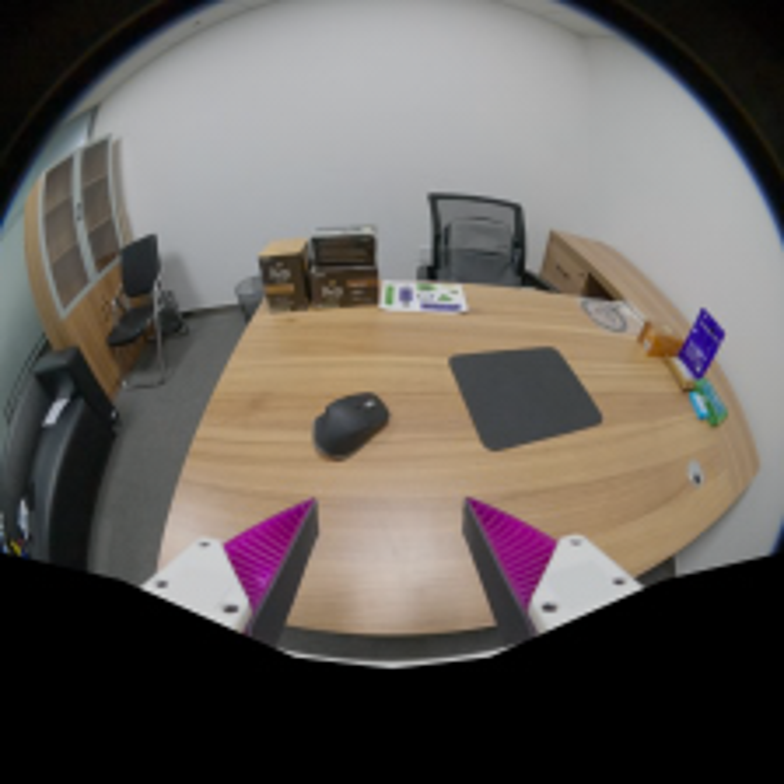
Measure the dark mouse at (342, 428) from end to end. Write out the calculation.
Physical span ≈ 10.9 cm
Opposite edges: (321, 450), (375, 396)
Span in pixels = √((375 − 321)² + (450 − 396)²) = 76 px
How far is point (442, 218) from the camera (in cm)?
106.4
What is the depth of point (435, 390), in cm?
50.2
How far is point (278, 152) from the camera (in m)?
1.244
